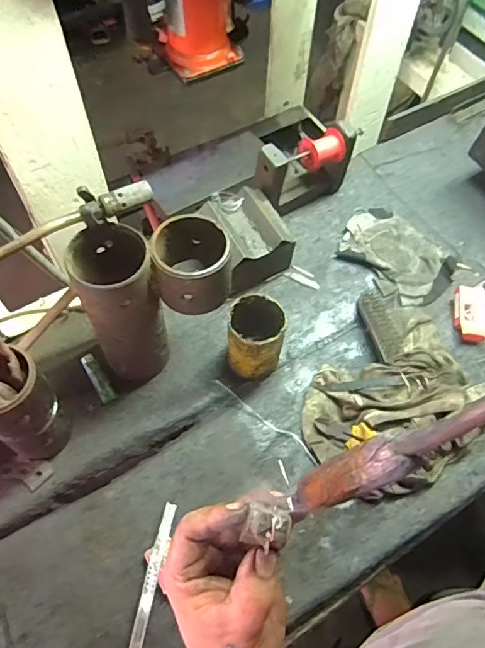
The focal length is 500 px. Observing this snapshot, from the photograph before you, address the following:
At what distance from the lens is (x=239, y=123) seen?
2.263 m

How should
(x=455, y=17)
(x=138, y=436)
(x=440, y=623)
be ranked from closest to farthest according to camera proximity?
(x=440, y=623) < (x=138, y=436) < (x=455, y=17)

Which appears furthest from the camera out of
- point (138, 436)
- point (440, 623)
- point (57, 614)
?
point (138, 436)

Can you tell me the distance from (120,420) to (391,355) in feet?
1.282

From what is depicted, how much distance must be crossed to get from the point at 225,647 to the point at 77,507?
0.372m

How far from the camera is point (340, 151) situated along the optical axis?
0.810 m

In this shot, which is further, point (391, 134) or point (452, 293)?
point (391, 134)

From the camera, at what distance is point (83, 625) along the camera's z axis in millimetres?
583

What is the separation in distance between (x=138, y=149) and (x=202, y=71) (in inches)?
22.76

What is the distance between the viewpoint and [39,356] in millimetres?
734

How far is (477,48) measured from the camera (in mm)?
1433

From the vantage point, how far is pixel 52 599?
0.589 meters

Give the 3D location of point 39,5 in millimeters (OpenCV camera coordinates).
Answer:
(-235, -368, 591)

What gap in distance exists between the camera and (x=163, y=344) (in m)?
0.685

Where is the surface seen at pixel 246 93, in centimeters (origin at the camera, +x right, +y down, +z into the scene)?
(2.1, -101.4, 221.6)

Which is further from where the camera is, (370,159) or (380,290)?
(370,159)

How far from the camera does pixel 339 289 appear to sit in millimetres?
815

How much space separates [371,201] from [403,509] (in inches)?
21.33

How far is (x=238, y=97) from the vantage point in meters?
2.225

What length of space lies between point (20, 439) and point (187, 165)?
753 mm

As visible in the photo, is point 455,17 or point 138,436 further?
point 455,17

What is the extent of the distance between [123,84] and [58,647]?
7.317 feet

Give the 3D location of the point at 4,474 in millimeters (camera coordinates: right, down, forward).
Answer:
(-308, 195, 647)
